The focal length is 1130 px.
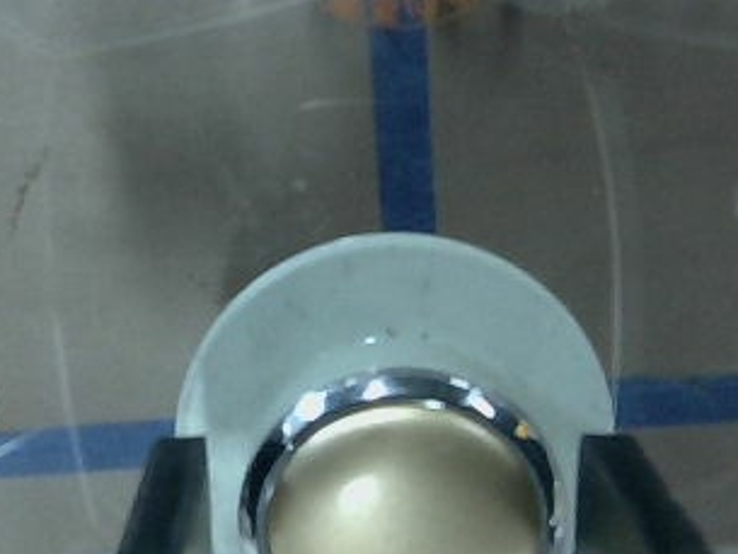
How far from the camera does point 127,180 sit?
202mm

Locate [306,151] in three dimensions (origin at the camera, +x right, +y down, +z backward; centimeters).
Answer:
(-1.1, -2.3, -20.2)

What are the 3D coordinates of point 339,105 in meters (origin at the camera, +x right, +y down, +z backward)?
(-0.005, -0.031, -0.200)

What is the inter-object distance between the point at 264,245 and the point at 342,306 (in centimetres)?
5.2

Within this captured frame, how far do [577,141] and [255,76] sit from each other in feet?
0.19

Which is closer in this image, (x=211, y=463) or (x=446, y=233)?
(x=211, y=463)

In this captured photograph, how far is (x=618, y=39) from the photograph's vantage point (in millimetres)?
199

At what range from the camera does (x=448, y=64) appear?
0.20m

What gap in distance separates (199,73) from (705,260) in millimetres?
98

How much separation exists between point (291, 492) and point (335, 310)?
2.8cm

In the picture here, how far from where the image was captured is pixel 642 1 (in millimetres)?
197

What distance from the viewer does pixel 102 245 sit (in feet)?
0.68

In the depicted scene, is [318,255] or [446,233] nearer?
[318,255]

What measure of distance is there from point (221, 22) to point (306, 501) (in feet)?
0.30

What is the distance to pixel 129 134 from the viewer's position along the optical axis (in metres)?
0.20

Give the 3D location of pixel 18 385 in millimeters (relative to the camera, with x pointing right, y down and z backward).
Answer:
(-67, 21, -213)

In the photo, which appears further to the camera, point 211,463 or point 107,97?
point 107,97

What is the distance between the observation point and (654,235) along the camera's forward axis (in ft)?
0.69

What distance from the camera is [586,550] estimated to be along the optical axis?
0.15 meters

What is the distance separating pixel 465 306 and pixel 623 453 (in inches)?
1.17

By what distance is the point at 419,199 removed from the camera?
205mm
